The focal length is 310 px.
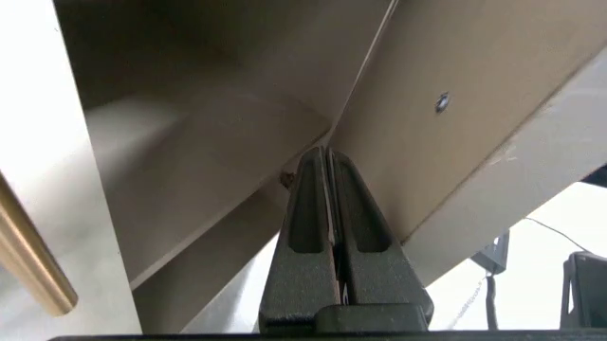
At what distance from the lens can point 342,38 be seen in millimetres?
423

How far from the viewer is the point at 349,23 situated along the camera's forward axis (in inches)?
16.40
